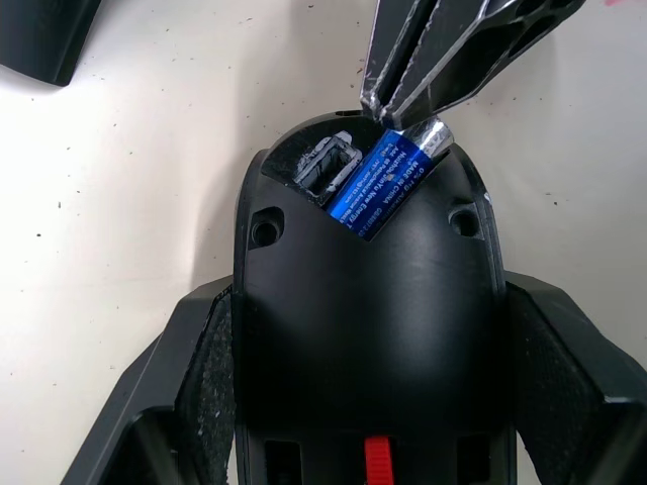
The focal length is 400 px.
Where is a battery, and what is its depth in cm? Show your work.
Location: (405, 156)
Edges: (345, 223), (436, 118)
Apparent size = √((436 − 345)² + (223 − 118)²) = 139 px
Physical size ≈ 3.1 cm
Depth = focal length × physical size / apparent size = 400 × 3.1 / 139 = 8.9 cm
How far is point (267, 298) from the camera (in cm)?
8.0
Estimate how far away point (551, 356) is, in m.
0.063
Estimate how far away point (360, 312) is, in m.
0.078
